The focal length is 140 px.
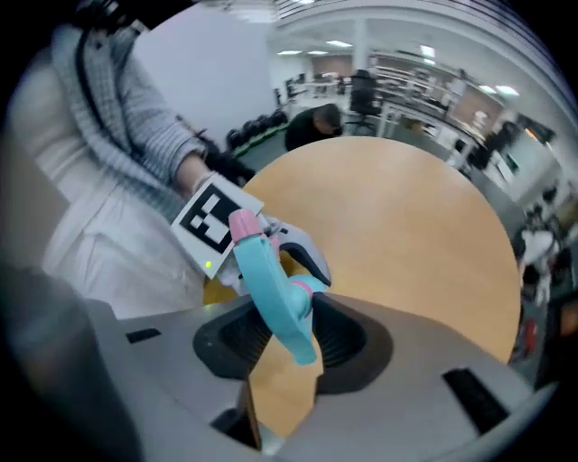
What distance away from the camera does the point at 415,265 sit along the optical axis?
0.738 feet

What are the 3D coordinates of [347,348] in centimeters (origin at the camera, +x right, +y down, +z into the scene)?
(3.3, 7.3, 6.3)

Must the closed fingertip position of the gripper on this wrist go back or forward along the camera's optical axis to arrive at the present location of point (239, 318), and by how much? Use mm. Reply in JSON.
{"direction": "back", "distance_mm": 39}

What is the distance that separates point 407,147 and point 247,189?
0.696 m

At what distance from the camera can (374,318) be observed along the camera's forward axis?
0.060 meters

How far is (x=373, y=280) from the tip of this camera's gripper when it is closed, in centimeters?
21.1

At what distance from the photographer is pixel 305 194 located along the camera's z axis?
0.362 metres

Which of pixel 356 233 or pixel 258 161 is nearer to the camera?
pixel 356 233

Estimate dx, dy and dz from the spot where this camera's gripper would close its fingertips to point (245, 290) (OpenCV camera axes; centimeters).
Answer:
(-5.0, 2.3, 4.6)

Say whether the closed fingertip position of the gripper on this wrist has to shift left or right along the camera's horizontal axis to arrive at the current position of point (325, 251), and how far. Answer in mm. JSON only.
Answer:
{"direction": "right", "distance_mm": 76}

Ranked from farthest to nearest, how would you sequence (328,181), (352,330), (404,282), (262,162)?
(262,162) > (328,181) > (404,282) > (352,330)

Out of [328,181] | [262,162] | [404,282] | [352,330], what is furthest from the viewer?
[262,162]

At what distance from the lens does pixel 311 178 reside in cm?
39.2

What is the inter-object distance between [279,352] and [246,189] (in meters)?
0.431

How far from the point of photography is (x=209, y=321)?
0.055 m

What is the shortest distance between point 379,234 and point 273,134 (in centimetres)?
269.5

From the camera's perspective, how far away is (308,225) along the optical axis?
0.313 m

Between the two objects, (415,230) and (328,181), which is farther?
(328,181)

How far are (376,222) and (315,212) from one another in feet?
0.481

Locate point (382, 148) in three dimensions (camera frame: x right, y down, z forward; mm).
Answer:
(367, -324, 447)

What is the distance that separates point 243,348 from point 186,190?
227 mm

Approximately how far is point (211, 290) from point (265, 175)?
0.367 meters

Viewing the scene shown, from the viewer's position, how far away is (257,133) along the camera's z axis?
206.2 cm

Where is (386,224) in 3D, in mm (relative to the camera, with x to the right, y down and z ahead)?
(221, -9, 284)

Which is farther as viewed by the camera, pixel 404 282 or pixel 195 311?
pixel 404 282

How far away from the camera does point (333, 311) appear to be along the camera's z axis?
78mm

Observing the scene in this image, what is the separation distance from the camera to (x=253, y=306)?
83 mm
